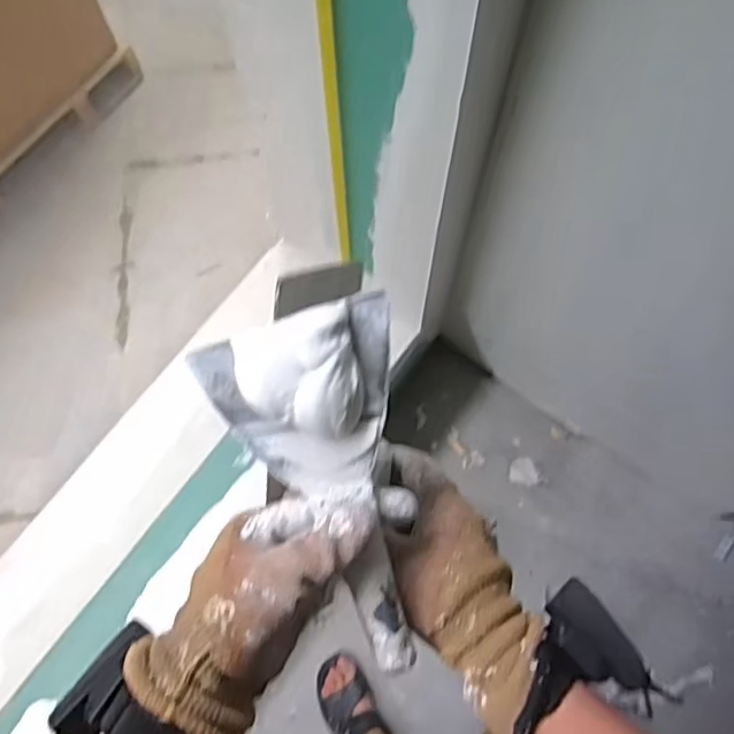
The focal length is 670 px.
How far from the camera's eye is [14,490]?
1.598m

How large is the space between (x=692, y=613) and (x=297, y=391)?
1.439 m

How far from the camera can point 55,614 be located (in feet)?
3.985

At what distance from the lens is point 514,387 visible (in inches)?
64.10

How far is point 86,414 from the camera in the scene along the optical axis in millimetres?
1672

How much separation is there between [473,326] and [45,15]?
1394mm

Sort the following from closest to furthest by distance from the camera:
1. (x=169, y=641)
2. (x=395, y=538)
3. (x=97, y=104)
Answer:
(x=169, y=641) < (x=395, y=538) < (x=97, y=104)

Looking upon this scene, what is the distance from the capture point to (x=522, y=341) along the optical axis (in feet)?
5.247

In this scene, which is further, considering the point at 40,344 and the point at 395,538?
the point at 40,344

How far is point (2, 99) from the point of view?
5.835ft

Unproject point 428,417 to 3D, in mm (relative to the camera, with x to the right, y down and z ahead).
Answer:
(149, 121, 1624)

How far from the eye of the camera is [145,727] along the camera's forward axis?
352 millimetres

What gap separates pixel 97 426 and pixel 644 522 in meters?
1.320

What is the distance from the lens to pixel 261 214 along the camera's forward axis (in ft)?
5.931

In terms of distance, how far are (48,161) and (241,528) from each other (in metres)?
1.802

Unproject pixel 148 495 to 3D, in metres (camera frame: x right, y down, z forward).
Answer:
(-0.415, 0.244, 1.280)

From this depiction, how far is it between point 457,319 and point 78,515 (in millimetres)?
917

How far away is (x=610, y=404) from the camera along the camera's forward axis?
1558mm

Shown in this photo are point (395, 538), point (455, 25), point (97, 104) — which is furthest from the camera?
point (97, 104)

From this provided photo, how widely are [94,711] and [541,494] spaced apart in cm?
132.7

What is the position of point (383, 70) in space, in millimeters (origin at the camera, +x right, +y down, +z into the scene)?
(19, -338, 767)

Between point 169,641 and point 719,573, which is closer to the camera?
point 169,641

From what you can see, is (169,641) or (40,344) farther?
(40,344)
